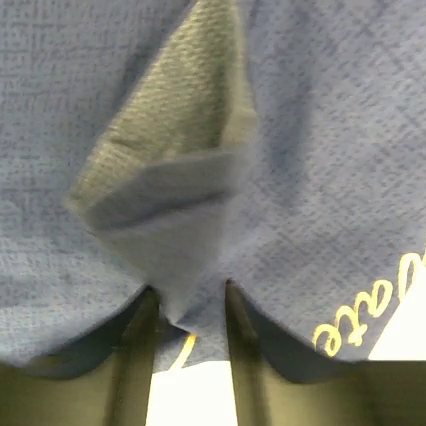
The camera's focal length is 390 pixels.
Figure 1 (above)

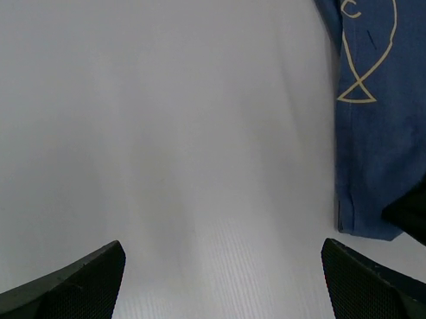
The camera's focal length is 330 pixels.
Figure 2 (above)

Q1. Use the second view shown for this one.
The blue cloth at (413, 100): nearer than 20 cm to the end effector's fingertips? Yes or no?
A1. no

